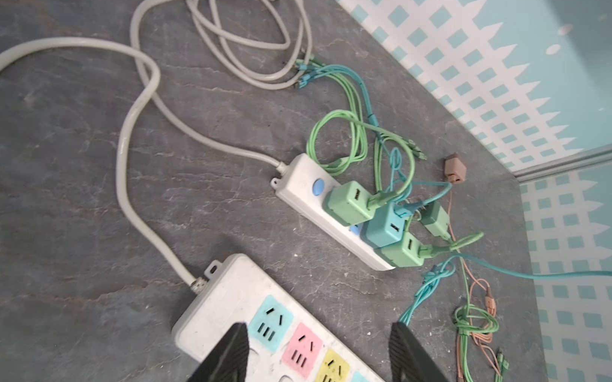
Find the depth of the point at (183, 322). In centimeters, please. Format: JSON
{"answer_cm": 19.6}
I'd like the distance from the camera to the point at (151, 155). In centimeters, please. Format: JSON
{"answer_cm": 23.5}
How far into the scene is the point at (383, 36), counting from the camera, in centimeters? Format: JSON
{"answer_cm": 52.9}
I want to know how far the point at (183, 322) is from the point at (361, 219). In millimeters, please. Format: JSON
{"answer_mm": 182}
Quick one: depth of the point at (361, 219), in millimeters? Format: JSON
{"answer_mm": 269}
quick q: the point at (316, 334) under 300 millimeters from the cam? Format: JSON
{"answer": true}
